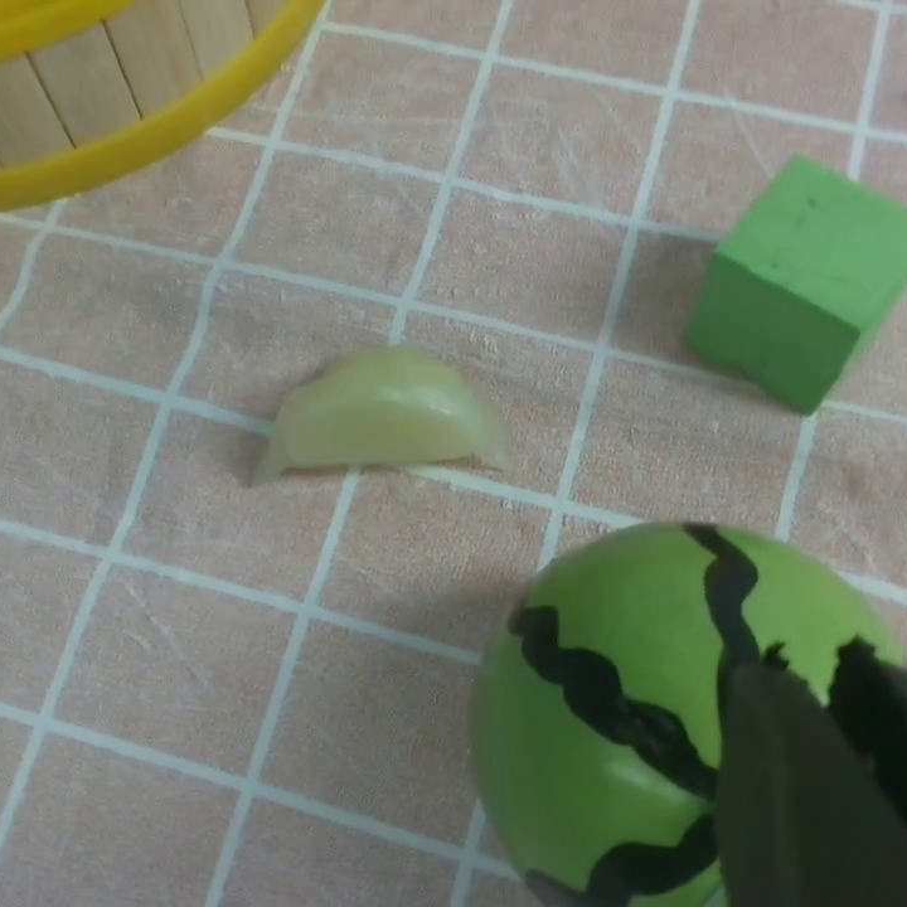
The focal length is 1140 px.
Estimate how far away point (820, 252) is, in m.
0.240
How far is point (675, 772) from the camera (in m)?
0.169
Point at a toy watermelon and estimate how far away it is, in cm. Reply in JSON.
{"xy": [680, 600], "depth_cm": 18.1}
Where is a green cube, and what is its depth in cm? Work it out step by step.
Position in the image: (825, 247)
Edge pixels: (730, 230), (876, 329)
Span in the image = sqrt((876 - 730)^2 + (329 - 230)^2) = 176 px
Actual span: about 3.6 cm
Depth = focal length * actual span / span in the image = 1140 * 3.6 / 176 = 23.3 cm
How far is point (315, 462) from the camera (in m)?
0.262
